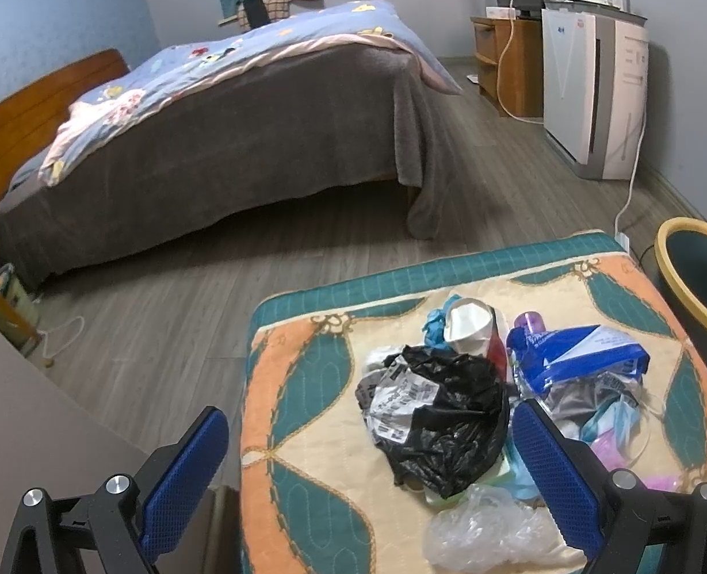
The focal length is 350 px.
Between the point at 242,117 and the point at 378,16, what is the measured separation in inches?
17.14

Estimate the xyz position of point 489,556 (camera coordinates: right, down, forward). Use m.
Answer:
(0.092, 0.186, 0.179)

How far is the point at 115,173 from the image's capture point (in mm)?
860

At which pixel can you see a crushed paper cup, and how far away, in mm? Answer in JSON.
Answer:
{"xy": [470, 323], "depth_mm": 307}

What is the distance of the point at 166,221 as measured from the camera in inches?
38.01

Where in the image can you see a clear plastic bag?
(481, 533)

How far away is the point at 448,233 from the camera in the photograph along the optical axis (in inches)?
34.01

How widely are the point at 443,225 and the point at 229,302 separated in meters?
0.577

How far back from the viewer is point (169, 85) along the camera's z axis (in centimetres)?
76.5

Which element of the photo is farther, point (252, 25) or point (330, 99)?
point (252, 25)

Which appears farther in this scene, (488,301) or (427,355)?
(488,301)

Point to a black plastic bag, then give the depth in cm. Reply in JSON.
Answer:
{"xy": [453, 424], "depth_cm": 24.7}

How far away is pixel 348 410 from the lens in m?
0.332

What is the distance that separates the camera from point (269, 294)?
83.3 cm

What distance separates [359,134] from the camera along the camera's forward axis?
74.4 centimetres

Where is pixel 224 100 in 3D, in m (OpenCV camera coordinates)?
(-0.318, -0.454, 0.737)

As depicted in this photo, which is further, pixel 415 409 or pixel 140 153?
pixel 140 153

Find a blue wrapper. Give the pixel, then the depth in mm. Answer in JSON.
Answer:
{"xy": [573, 358], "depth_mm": 247}

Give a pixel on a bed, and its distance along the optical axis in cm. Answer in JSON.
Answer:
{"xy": [211, 119], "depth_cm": 76.4}

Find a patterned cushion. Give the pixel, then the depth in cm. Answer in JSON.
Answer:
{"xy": [303, 435], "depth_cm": 31.8}

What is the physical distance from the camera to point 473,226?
2.834 feet

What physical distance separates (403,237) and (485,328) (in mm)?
609

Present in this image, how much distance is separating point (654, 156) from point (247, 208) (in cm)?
129.2
